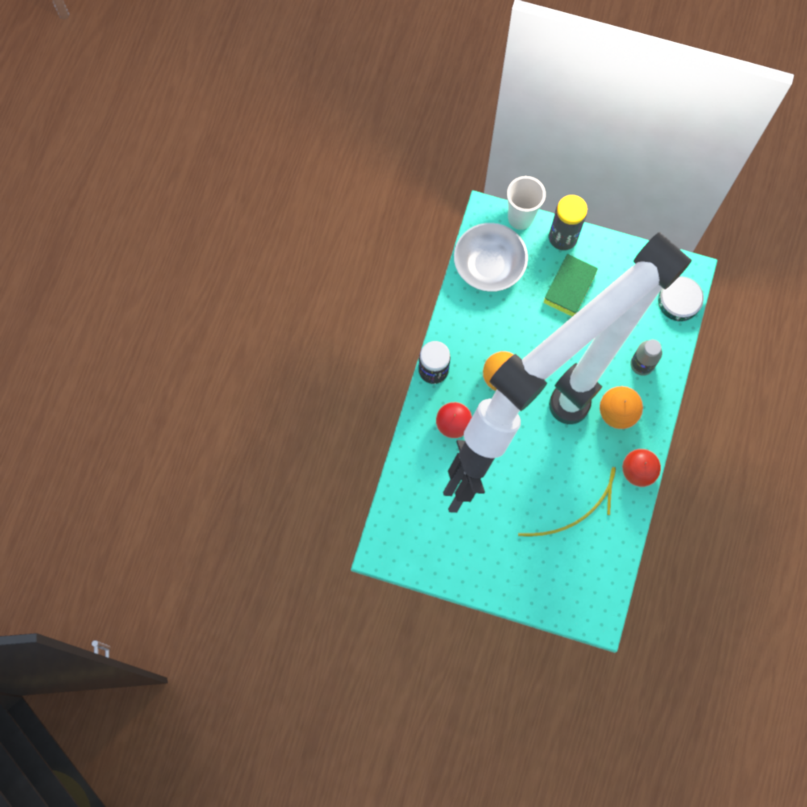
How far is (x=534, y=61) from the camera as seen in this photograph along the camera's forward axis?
2466 millimetres

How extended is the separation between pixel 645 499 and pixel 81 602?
1.438m

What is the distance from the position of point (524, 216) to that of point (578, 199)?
0.374 feet

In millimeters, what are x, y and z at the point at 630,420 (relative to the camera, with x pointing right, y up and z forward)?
(428, -31, 2331)

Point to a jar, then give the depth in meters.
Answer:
[434, 362], 2.322 meters

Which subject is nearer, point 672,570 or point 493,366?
point 493,366

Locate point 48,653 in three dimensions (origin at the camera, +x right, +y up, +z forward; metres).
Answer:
(-0.588, -0.413, 2.048)

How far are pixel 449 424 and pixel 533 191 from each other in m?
0.501

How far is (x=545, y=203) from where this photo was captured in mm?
3035

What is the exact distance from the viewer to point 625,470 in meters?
2.324

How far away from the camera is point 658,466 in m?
2.312

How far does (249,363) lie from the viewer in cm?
317.8

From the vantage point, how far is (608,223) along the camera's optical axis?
3.035 metres

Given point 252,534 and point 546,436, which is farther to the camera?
point 252,534

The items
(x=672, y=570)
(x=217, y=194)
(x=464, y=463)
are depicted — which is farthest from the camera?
(x=217, y=194)

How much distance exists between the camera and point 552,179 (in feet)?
9.538

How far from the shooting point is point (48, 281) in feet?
10.619

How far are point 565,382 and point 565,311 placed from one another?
0.236m
